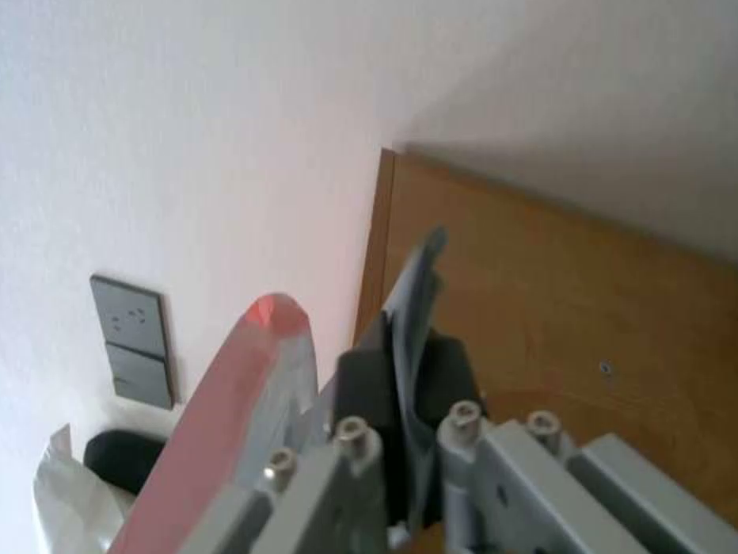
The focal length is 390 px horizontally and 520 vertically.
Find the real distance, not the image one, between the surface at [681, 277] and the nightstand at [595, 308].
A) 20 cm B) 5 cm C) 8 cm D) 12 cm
D

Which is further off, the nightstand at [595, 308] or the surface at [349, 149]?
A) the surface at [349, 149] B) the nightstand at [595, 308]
A

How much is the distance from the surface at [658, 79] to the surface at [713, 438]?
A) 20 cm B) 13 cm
A

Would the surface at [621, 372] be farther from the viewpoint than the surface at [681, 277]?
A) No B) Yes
A

